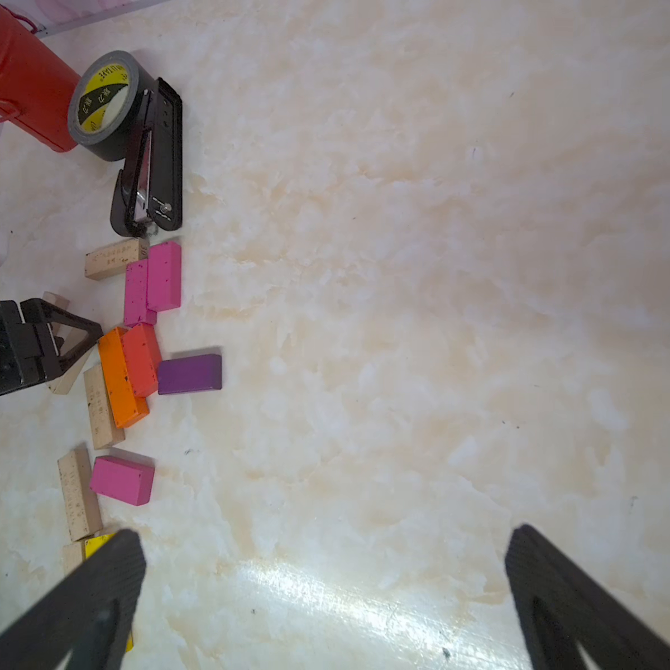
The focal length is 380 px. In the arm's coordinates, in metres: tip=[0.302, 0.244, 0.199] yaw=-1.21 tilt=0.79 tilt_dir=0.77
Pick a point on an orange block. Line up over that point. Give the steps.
Orange block: at (127, 406)
Going straight down, the gripper lands at: (419, 479)
Error right in the image ≈ -0.260 m
Error up in the image ≈ 0.051 m
Image right, in the arm's axes = (cos(yaw), sin(yaw)) = (cos(-1.21), sin(-1.21)) = (0.353, -0.936)
Image up, in the arm's axes = (-sin(yaw), cos(yaw)) = (0.936, 0.353)
Move = error right · image right + error up · image up = -0.260 · (0.353, -0.936) + 0.051 · (0.936, 0.353) = (-0.044, 0.261) m
Goal = tip + move = (0.302, 0.244) + (-0.044, 0.261) = (0.258, 0.505) m
Distance to move = √((-0.044)² + 0.261²) = 0.265 m
Lined up before moving (within 0.02 m)? 0.265 ≥ 0.02, so no
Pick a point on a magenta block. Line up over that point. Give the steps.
Magenta block: at (123, 480)
Going straight down, the gripper lands at: (419, 479)
Error right in the image ≈ -0.257 m
Error up in the image ≈ -0.010 m
Image right, in the arm's axes = (cos(yaw), sin(yaw)) = (cos(-1.21), sin(-1.21)) = (0.353, -0.936)
Image up, in the arm's axes = (-sin(yaw), cos(yaw)) = (0.936, 0.353)
Move = error right · image right + error up · image up = -0.257 · (0.353, -0.936) + (-0.010) · (0.936, 0.353) = (-0.100, 0.237) m
Goal = tip + move = (0.302, 0.244) + (-0.100, 0.237) = (0.202, 0.481) m
Distance to move = √((-0.100)² + 0.237²) = 0.257 m
Lined up before moving (within 0.02 m)? 0.257 ≥ 0.02, so no
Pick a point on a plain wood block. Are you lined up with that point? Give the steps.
Plain wood block: at (75, 470)
Going straight down, the gripper lands at: (419, 479)
Error right in the image ≈ -0.321 m
Error up in the image ≈ -0.004 m
Image right, in the arm's axes = (cos(yaw), sin(yaw)) = (cos(-1.21), sin(-1.21)) = (0.353, -0.936)
Image up, in the arm's axes = (-sin(yaw), cos(yaw)) = (0.936, 0.353)
Move = error right · image right + error up · image up = -0.321 · (0.353, -0.936) + (-0.004) · (0.936, 0.353) = (-0.117, 0.299) m
Goal = tip + move = (0.302, 0.244) + (-0.117, 0.299) = (0.185, 0.543) m
Distance to move = √((-0.117)² + 0.299²) = 0.321 m
Lined up (within 0.02 m)? 0.321 ≥ 0.02, so no
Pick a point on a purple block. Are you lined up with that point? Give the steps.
Purple block: at (186, 375)
Going straight down, the gripper lands at: (419, 479)
Error right in the image ≈ -0.193 m
Error up in the image ≈ 0.075 m
Image right, in the arm's axes = (cos(yaw), sin(yaw)) = (cos(-1.21), sin(-1.21)) = (0.353, -0.936)
Image up, in the arm's axes = (-sin(yaw), cos(yaw)) = (0.936, 0.353)
Move = error right · image right + error up · image up = -0.193 · (0.353, -0.936) + 0.075 · (0.936, 0.353) = (0.002, 0.207) m
Goal = tip + move = (0.302, 0.244) + (0.002, 0.207) = (0.304, 0.451) m
Distance to move = √(0.002² + 0.207²) = 0.207 m
Lined up (within 0.02 m)? 0.207 ≥ 0.02, so no
